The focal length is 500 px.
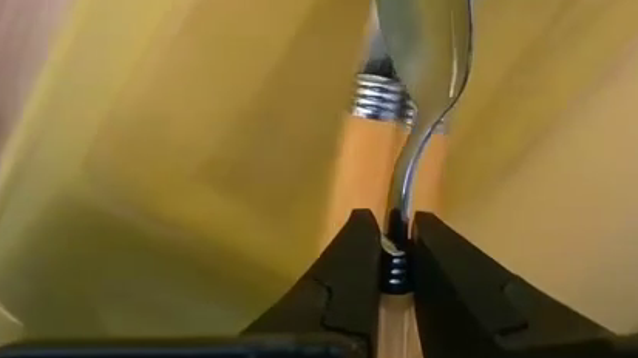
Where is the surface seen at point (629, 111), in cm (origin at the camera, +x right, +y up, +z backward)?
(9.9, 2.1, -15.1)

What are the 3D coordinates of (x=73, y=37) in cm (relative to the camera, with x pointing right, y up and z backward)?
(-6.6, 3.8, -13.6)

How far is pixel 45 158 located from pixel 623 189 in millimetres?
191

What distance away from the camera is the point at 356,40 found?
0.137 meters

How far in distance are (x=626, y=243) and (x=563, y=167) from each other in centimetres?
5.1

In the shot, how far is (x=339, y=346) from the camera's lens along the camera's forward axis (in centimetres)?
3.6

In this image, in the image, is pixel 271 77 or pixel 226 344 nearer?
pixel 226 344

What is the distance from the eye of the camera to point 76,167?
15.9 centimetres

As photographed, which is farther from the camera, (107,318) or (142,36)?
(107,318)

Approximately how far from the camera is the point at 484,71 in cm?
14.3

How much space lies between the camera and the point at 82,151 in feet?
0.514

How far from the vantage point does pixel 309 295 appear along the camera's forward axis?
0.069 metres

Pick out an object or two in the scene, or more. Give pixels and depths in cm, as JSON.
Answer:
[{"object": "orange handle", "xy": [363, 179], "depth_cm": 11.4}]

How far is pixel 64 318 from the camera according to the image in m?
0.158

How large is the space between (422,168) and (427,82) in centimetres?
2.1

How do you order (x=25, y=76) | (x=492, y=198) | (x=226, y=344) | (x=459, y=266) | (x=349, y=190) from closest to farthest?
(x=226, y=344), (x=459, y=266), (x=349, y=190), (x=25, y=76), (x=492, y=198)

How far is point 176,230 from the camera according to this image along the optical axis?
0.173m

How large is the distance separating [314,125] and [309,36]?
28 mm
